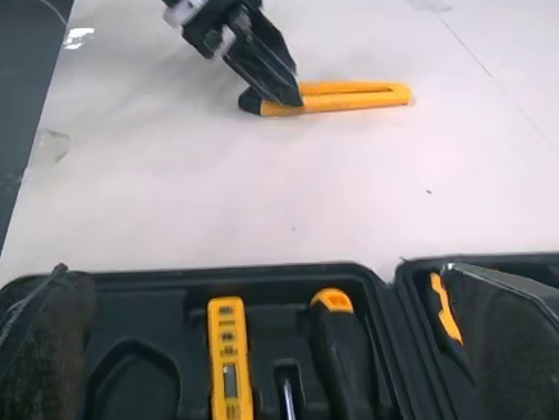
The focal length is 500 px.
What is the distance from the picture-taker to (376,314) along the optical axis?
24.3cm

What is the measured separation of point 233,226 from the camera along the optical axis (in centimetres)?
31.2

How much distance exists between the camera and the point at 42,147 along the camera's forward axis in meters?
0.355

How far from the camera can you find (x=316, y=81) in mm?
420

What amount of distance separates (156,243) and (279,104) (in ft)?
0.507

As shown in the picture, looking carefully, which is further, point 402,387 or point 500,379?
point 402,387

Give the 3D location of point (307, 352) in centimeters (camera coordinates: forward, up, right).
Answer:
(23.2, -6.6, 1.3)

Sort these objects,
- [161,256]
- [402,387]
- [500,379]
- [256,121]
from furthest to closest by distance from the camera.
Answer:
[256,121] → [161,256] → [402,387] → [500,379]

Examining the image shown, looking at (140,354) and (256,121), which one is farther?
(256,121)

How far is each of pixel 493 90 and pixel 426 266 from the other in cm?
25.4

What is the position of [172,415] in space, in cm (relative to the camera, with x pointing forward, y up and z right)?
(21.0, -8.9, -4.6)

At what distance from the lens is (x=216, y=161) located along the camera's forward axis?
1.157 feet

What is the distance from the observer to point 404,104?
0.422 meters

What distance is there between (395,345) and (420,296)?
0.105 feet

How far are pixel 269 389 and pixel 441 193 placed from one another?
0.196 metres

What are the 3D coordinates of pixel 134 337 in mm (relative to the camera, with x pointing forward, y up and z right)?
(232, -61, -69)

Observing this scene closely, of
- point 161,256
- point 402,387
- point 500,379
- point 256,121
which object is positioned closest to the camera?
point 500,379

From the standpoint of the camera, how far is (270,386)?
21.7 centimetres

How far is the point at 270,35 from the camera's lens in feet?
1.231

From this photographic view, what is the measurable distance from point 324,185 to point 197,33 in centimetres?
13.9

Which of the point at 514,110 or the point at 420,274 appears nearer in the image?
the point at 420,274

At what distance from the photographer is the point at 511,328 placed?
79mm

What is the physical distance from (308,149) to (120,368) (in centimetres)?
20.9
